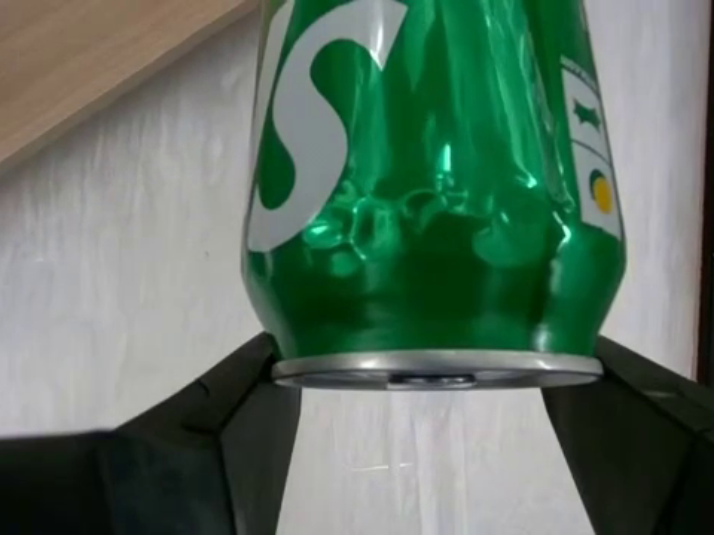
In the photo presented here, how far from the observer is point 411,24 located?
6.5 cm

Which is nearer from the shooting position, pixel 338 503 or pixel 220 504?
pixel 220 504

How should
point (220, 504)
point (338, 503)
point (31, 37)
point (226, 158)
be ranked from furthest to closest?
1. point (338, 503)
2. point (226, 158)
3. point (31, 37)
4. point (220, 504)

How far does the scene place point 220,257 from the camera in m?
0.26

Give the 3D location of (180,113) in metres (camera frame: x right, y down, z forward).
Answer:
(-0.091, -0.080, 0.251)

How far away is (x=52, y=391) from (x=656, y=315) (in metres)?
0.35

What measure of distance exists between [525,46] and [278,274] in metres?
0.05

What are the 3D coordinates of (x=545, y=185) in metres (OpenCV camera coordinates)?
(0.026, -0.011, 0.065)

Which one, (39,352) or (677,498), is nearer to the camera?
(677,498)

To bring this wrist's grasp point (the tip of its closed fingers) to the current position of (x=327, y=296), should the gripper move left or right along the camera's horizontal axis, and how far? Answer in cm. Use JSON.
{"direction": "left", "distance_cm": 1.8}

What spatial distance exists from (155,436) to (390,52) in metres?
0.06

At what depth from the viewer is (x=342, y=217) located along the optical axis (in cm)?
6.4

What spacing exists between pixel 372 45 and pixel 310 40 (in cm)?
1.0

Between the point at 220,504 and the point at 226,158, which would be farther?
the point at 226,158

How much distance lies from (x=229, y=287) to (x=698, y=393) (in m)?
0.23

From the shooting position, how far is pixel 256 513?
75 millimetres

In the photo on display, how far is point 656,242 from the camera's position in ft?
0.92

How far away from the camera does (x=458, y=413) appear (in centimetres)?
28.2

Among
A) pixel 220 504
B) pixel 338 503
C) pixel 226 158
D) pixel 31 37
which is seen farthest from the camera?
pixel 338 503

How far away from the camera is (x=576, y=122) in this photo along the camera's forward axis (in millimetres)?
69

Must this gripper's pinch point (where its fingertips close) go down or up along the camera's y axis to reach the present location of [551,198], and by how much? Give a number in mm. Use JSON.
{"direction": "up", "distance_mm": 28}

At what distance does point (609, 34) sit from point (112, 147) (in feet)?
0.92

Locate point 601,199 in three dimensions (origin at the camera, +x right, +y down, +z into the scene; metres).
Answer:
(0.037, -0.010, 0.070)

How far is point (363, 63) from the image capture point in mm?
66

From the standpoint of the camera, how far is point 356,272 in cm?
6.3

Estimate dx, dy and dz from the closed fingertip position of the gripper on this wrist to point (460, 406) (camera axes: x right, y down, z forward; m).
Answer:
(0.048, 0.064, 0.173)

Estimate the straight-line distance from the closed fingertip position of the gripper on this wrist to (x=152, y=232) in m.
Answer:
0.20
